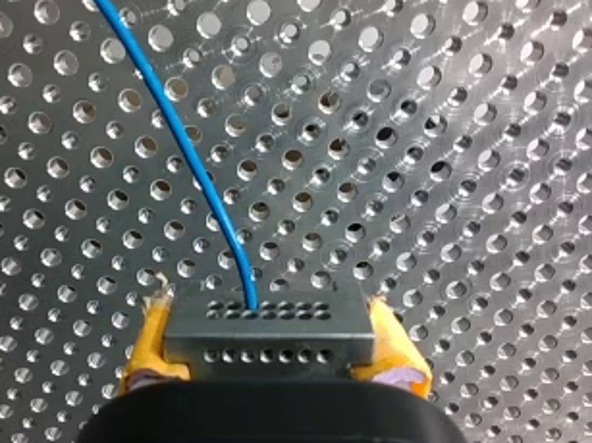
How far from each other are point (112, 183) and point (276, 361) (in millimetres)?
164

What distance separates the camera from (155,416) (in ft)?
0.255

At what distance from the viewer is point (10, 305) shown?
274 mm

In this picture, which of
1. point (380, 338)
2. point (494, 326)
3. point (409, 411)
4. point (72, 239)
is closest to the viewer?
point (409, 411)

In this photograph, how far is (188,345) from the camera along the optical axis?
0.114 metres

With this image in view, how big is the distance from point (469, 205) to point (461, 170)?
1.7cm

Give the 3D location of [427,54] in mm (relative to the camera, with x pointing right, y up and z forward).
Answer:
(52, 66, 237)

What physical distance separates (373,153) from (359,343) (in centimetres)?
14.9

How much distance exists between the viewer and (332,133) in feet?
0.813

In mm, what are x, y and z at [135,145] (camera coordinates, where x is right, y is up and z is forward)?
(-69, 33, 246)

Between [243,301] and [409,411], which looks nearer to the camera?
[409,411]

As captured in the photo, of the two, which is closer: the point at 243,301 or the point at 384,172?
the point at 243,301

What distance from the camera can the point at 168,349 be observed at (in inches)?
4.49

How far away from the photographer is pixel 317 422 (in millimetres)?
78

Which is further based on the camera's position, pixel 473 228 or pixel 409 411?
pixel 473 228

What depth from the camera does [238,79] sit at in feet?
0.779

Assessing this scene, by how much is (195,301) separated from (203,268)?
14.9 centimetres

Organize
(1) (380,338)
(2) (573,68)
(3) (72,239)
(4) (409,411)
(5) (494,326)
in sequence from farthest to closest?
(5) (494,326), (3) (72,239), (2) (573,68), (1) (380,338), (4) (409,411)

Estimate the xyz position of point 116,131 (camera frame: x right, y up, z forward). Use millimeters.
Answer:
(-77, 38, 246)

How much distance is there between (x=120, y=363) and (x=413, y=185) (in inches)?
6.65

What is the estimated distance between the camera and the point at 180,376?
11.4 cm

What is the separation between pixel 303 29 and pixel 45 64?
10.5cm

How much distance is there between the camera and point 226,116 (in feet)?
0.797
